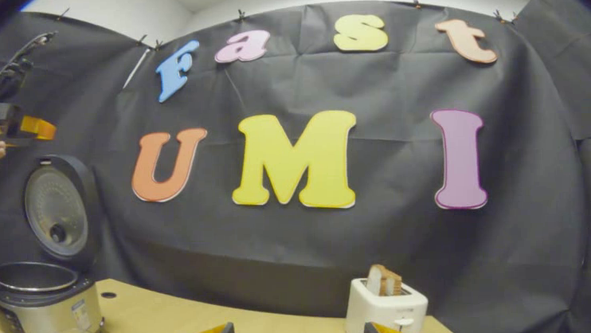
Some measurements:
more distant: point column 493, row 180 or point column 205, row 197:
point column 205, row 197
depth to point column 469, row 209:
562 mm
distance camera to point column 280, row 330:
517 mm
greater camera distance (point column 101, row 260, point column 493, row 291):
point column 101, row 260
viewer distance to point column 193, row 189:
813 mm
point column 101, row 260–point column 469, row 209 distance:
1351 mm
